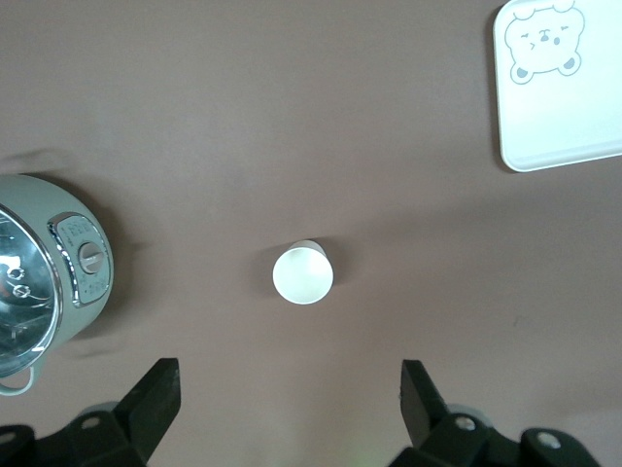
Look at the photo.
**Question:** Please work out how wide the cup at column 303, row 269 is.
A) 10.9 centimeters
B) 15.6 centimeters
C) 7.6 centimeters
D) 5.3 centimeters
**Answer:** C

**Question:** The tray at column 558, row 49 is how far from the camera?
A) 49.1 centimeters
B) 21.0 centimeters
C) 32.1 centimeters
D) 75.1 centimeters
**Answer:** A

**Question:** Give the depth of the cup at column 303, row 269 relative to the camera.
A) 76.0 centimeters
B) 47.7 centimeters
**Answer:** B

